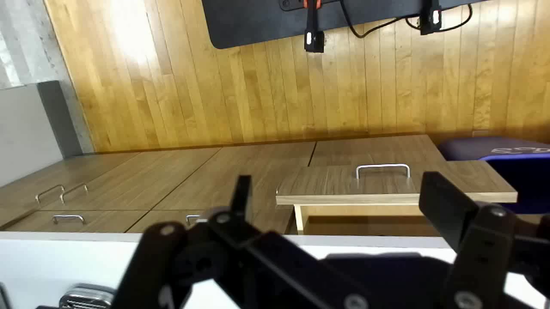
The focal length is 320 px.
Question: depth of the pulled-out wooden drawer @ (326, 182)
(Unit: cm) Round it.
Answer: Approx. 78 centimeters.

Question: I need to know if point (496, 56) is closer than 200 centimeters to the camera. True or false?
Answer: True.

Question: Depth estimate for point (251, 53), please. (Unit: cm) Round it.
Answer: Approx. 138 centimeters.

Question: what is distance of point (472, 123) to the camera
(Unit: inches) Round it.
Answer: Approx. 50 inches.

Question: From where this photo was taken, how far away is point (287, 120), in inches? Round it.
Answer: Approx. 56 inches.

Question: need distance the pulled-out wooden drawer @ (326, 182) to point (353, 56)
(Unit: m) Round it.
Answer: Approx. 0.72 meters.

